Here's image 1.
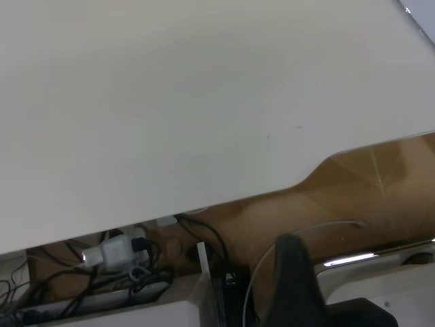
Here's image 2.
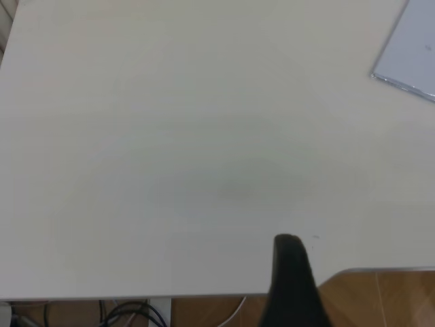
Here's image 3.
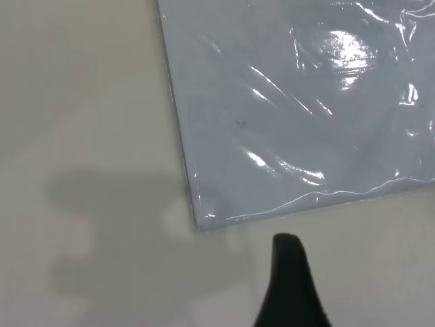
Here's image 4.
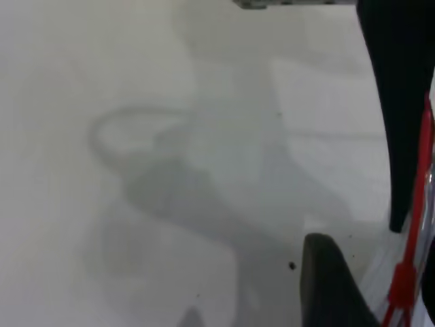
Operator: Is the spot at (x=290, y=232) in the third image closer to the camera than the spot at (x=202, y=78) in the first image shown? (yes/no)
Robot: yes
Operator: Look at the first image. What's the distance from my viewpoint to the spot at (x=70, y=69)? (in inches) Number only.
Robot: 17.6
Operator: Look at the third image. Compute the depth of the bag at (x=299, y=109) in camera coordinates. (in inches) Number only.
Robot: 14.3
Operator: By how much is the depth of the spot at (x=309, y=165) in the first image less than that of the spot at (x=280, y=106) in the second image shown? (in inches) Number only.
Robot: 4.6
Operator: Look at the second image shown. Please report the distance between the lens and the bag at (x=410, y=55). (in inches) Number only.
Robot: 22.5
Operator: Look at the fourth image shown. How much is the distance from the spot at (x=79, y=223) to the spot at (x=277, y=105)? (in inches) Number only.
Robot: 6.3
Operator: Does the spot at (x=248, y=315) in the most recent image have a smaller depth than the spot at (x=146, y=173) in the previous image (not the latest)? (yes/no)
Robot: yes
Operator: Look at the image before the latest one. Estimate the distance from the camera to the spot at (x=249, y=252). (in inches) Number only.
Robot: 13.6
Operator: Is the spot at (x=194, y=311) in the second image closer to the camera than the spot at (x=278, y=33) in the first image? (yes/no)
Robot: no
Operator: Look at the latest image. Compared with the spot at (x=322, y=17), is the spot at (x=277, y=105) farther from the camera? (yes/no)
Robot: no
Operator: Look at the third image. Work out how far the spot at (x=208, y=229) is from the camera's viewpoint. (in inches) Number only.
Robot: 13.4
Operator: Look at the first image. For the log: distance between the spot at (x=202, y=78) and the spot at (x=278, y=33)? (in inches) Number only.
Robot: 3.7
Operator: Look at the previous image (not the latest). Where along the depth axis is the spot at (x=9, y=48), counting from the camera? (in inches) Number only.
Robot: 12.7
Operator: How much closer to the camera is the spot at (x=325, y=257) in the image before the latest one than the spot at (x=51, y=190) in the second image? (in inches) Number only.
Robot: 5.1
